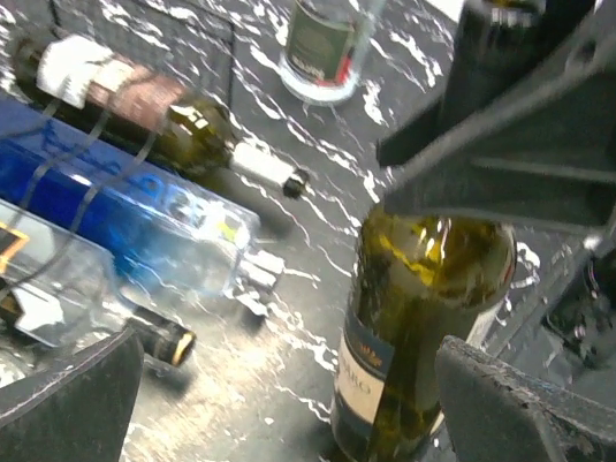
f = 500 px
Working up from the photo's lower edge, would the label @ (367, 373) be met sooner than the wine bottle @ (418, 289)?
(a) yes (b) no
a
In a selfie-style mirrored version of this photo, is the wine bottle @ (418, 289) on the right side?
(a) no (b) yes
a
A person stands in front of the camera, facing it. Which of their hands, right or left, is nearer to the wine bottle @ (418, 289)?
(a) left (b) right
a
